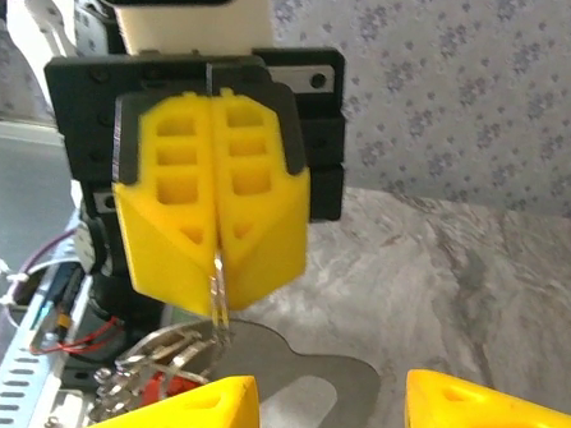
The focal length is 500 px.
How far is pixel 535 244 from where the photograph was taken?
71.6 centimetres

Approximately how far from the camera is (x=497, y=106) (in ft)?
2.397

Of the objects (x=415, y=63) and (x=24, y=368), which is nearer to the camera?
(x=24, y=368)

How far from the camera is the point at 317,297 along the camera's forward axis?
0.556 meters

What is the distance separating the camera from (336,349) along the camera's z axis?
50.3 centimetres

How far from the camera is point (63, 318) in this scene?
0.470 m

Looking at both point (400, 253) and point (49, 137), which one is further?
point (49, 137)

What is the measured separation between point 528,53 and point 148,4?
2.226ft

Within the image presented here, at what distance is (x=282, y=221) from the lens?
128 millimetres

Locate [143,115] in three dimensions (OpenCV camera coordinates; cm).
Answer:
(-4.0, -2.8, 14.6)

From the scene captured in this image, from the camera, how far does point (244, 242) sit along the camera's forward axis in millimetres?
121

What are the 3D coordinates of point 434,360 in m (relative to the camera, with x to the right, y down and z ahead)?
(0.157, 0.154, 0.512)

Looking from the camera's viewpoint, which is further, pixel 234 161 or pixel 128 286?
pixel 128 286

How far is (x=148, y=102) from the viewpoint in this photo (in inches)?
5.88

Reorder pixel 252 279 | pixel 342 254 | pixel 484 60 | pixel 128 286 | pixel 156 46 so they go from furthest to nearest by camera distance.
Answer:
pixel 484 60 > pixel 342 254 > pixel 128 286 > pixel 156 46 > pixel 252 279

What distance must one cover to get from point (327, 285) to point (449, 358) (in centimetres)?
15.4

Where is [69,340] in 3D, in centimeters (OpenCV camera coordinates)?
(-18.9, 11.1, 45.5)

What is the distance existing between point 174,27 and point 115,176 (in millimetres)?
70

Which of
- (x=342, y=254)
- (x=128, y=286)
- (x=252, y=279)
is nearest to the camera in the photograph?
(x=252, y=279)

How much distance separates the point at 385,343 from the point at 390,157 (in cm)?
35.0

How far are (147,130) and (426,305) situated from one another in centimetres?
49.6

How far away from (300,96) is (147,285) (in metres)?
0.091

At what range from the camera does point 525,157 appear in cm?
79.1
